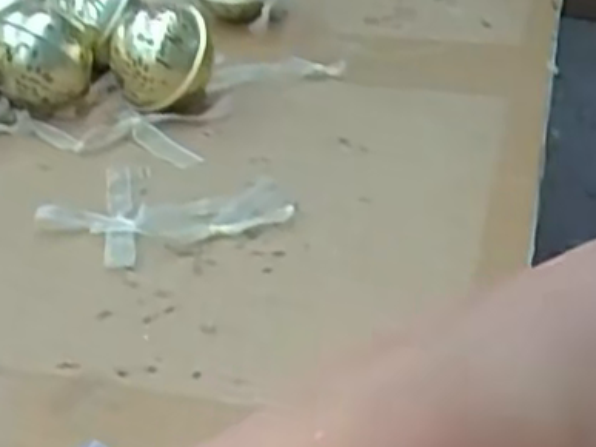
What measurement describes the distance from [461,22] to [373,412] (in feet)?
1.92

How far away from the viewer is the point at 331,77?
601 mm

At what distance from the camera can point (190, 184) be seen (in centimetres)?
50.0

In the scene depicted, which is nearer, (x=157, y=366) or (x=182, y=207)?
(x=157, y=366)

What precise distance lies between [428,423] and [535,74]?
49.2cm

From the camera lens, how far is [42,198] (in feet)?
1.60

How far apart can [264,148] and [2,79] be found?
0.14 meters

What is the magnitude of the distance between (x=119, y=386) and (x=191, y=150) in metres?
0.18

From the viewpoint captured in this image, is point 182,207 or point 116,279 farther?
point 182,207

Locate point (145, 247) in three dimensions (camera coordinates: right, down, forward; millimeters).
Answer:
(-65, 10, 445)

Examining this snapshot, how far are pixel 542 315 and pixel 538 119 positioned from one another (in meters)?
0.43

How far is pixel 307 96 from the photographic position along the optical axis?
22.99 inches

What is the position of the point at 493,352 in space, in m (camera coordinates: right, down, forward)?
(0.026, 0.017, 0.138)

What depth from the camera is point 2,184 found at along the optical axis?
50.5 cm

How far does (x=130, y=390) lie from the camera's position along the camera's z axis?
372 millimetres

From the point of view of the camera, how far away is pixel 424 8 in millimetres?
722

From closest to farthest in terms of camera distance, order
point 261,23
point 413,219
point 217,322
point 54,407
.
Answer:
point 54,407, point 217,322, point 413,219, point 261,23

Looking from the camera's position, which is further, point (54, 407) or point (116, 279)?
point (116, 279)

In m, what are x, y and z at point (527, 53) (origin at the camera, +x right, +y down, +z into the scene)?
(0.141, -0.105, 0.621)

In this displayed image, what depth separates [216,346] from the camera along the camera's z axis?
0.39 metres

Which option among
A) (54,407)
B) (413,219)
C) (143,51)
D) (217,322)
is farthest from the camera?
(143,51)

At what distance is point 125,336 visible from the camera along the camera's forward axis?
1.305ft

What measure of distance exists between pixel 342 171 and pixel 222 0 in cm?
22.1
